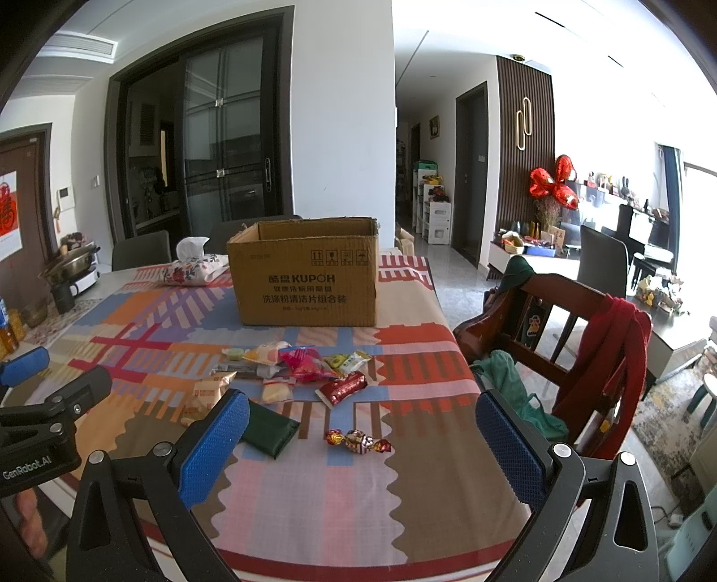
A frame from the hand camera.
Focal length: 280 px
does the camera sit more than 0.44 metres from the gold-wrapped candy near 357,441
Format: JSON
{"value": false}
